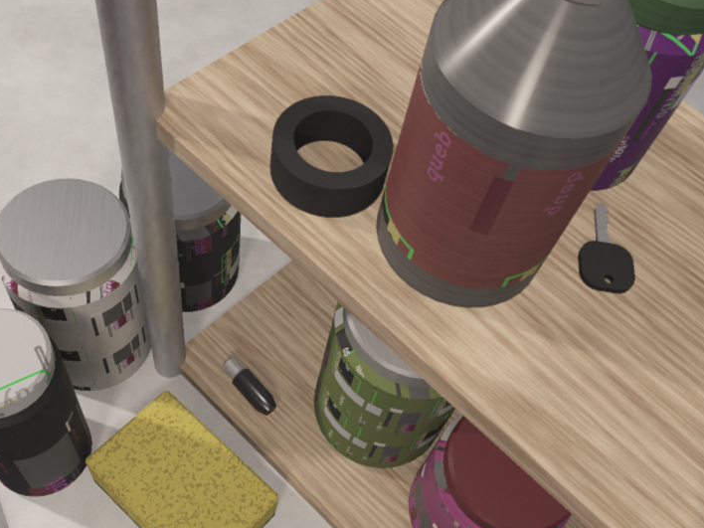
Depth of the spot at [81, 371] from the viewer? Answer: approx. 0.503 meters
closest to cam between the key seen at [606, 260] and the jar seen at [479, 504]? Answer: the key
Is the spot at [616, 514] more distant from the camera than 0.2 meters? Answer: yes
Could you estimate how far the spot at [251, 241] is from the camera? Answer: approx. 0.617 meters
